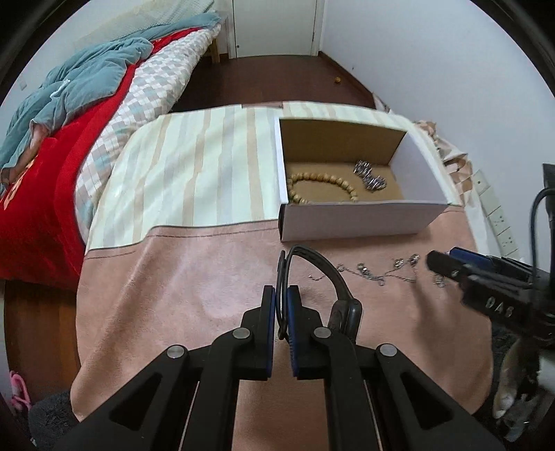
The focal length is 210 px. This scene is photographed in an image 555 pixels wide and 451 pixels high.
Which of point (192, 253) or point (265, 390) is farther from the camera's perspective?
point (192, 253)

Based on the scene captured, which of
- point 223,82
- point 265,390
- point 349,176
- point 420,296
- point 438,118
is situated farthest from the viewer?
point 223,82

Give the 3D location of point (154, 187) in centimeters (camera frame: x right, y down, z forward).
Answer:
(-16.5, -6.4, 24.2)

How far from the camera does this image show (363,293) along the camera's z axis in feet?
0.655

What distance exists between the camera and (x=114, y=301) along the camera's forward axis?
0.559 ft

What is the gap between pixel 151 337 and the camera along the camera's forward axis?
0.549 feet

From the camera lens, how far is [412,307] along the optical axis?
0.192 m

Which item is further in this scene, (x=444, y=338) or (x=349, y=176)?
(x=349, y=176)

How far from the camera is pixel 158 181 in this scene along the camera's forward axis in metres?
0.246

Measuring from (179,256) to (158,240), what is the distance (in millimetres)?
31

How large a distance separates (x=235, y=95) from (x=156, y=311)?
1418 millimetres

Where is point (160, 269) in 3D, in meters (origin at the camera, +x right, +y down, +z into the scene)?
(-0.124, 0.036, 0.194)

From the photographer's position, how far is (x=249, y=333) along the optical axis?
8.0 cm

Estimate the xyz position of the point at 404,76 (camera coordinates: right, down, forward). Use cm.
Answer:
(69.4, -88.3, 77.5)

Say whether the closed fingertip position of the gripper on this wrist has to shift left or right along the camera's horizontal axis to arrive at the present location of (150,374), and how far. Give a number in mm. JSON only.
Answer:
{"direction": "left", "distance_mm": 44}

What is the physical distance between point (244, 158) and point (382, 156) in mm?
195

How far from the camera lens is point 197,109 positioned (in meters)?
1.091

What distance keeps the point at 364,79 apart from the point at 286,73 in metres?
0.627

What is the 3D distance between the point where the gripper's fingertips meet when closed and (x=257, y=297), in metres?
0.073

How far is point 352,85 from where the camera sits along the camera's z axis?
1326 mm

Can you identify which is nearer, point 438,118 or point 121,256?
point 121,256

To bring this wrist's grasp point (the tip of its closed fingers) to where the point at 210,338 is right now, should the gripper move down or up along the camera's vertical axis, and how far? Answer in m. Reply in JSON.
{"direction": "down", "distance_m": 0.061}

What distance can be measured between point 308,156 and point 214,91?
139.7 centimetres

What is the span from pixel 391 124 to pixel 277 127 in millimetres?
276

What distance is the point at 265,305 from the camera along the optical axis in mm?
104

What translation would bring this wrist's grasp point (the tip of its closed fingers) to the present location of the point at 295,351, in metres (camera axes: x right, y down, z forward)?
(0.007, 0.010, -0.057)

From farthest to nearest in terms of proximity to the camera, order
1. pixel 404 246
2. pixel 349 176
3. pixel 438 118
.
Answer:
pixel 438 118 → pixel 349 176 → pixel 404 246
